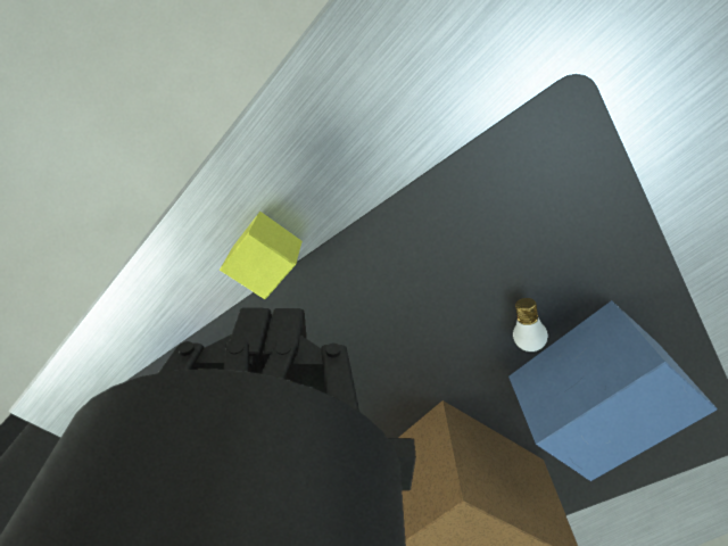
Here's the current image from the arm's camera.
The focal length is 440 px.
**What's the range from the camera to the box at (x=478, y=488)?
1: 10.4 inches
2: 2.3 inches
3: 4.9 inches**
1

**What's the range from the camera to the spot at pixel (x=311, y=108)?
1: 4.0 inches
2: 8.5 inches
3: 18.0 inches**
2

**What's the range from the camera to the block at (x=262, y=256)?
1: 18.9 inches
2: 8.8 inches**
2

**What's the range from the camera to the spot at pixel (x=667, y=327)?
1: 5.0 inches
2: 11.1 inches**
2

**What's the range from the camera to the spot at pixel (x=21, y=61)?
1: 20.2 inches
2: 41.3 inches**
2

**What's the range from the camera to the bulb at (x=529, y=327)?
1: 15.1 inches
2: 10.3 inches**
2

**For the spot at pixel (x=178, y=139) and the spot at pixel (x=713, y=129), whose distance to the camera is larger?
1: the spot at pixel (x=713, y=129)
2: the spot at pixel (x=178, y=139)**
2

